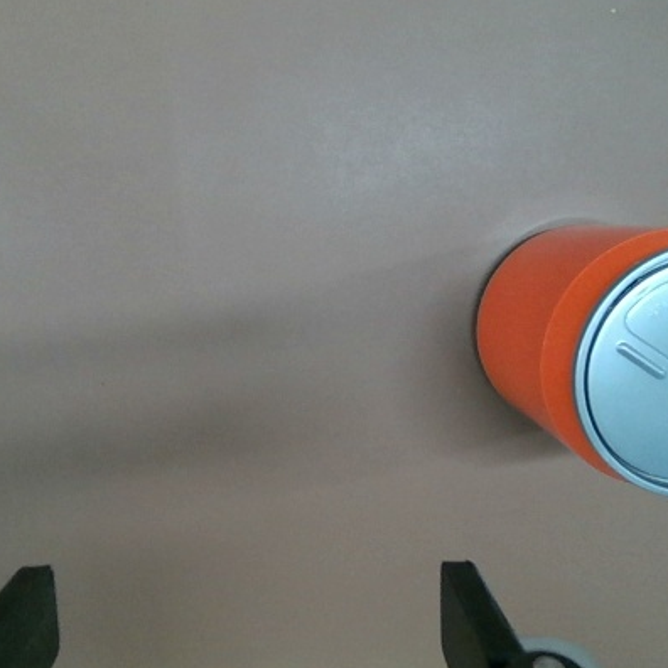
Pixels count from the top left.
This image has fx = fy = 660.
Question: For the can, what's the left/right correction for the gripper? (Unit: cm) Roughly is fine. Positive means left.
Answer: -25

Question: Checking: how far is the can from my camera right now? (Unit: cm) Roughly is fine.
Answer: 41

